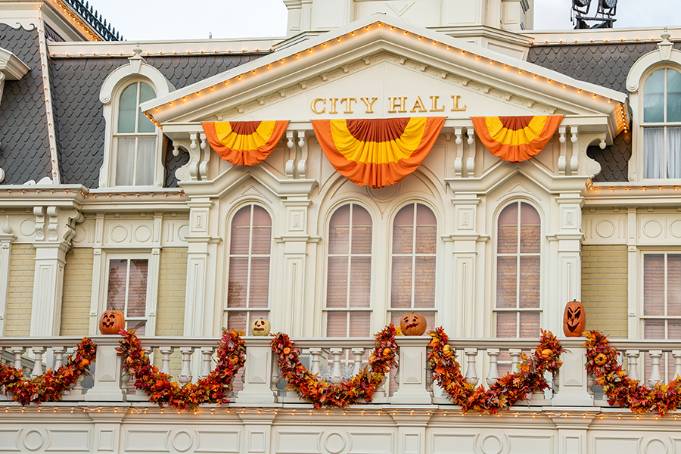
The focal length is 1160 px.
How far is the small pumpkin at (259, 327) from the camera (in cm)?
1843.8
